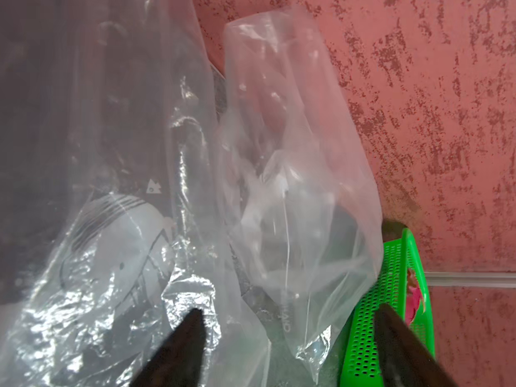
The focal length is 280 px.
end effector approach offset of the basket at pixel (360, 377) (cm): 16.6
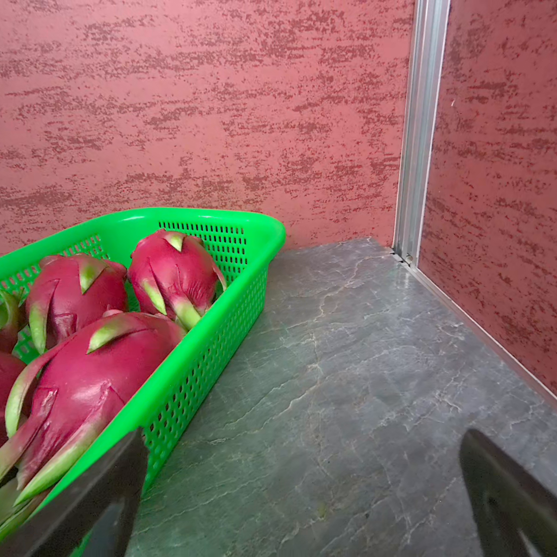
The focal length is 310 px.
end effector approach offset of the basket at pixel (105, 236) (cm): 31.3
